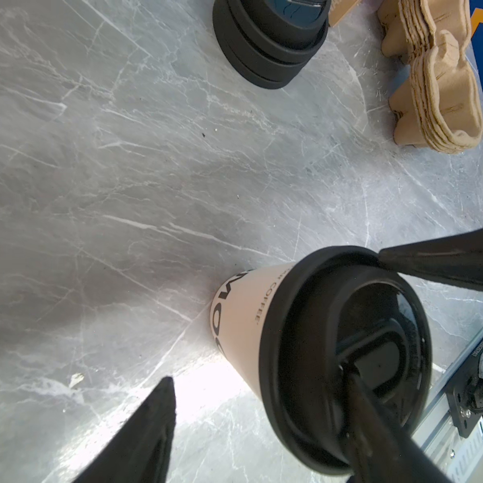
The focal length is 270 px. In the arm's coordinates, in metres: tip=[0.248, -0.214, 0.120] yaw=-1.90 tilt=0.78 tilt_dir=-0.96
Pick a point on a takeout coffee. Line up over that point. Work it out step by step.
Takeout coffee: pixel (251, 322)
Where the gripper would land: (176, 336)
Gap right in the image ≈ 0.013 m
Gap up in the image ≈ 0.018 m
Image right, in the arm's axes = (cos(yaw), sin(yaw)) = (cos(-1.90), sin(-1.90)) = (-0.323, -0.946)
Image up, in the arm's axes = (-sin(yaw), cos(yaw)) = (0.946, -0.323)
Move = gap right × image right + gap up × image up = 0.013 × (-0.323, -0.946) + 0.018 × (0.946, -0.323) = (0.013, -0.018) m
Target = tip + move = (0.248, -0.214) + (0.013, -0.018) = (0.261, -0.232) m
Distance to move = √(0.013² + (-0.018)²) = 0.022 m
Lined up already (within 0.02 m)? 0.022 ≥ 0.02, so no
